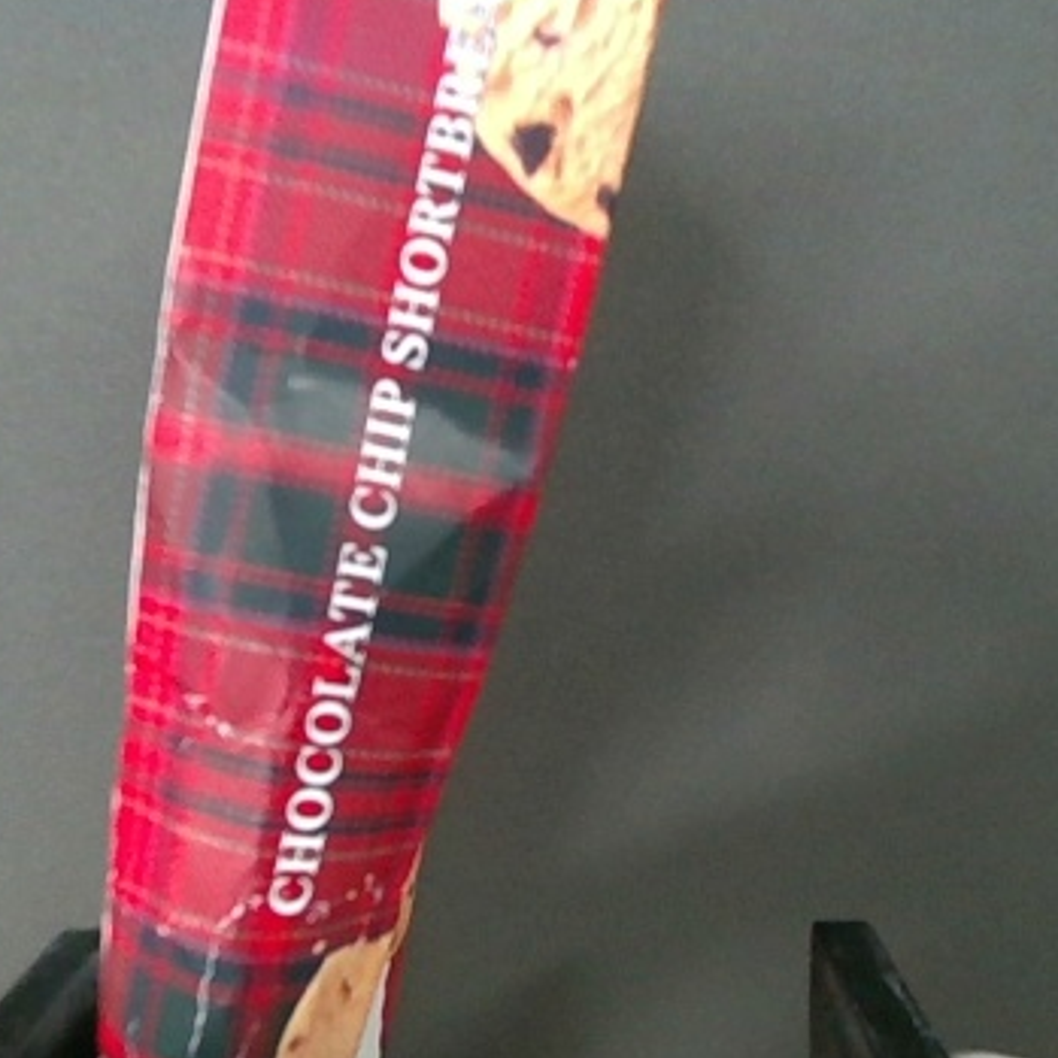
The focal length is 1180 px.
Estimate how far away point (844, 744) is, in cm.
21.2
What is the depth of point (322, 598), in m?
0.115
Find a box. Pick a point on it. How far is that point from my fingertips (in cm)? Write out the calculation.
Where the fingertips would meet: pixel (457, 929), depth ≈ 16.3 cm
Box: pixel (365, 535), depth ≈ 11.4 cm
Forward = object depth − fingertip depth = 11.4 − 16.3 = -4.9 cm
Right of the fingertips ≈ -0.5 cm
Down from the fingertips ≈ -5.4 cm
Total distance = √(forward² + right² + down²) = √((-4.9)² + (-0.5)² + (-5.4)²) = 7.3 cm
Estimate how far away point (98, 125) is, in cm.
17.7
